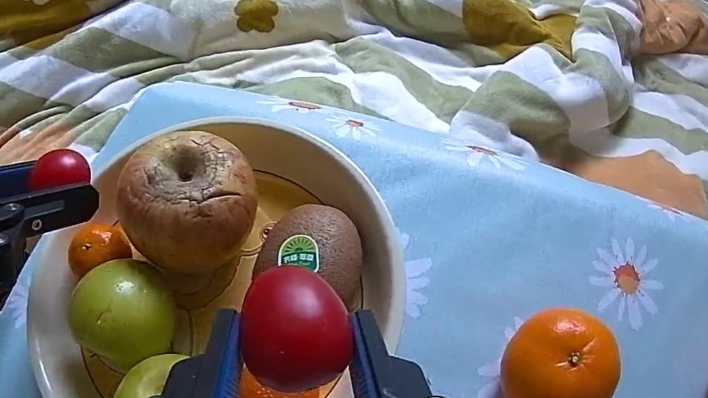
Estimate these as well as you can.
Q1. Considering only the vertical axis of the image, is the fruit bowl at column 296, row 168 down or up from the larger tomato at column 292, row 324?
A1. up

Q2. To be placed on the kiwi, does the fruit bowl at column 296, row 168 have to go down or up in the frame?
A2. down

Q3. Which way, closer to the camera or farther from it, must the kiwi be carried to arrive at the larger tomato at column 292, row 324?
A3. closer

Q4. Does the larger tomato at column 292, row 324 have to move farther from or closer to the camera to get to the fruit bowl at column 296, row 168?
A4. farther

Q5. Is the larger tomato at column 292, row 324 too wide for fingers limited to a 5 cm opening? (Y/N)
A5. N.

